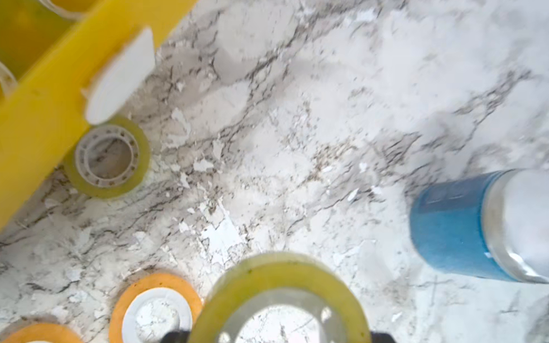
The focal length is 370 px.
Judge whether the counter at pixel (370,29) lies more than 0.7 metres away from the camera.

No

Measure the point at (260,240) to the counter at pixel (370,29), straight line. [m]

0.180

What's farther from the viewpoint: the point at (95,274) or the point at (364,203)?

point at (364,203)

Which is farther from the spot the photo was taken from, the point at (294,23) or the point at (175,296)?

point at (294,23)

